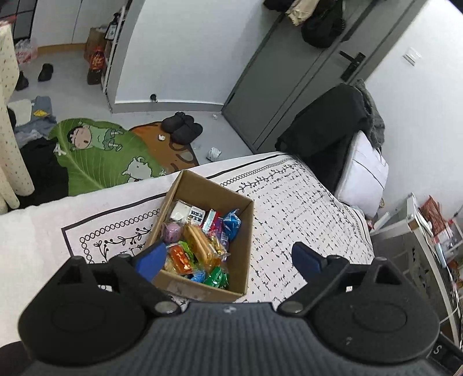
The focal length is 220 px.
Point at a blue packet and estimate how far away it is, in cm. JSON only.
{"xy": [232, 224], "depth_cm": 39.8}
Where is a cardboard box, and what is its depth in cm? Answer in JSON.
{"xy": [200, 192], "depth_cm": 41.1}
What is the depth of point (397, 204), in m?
0.866
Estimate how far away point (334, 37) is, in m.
0.885
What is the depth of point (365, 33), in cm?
76.2
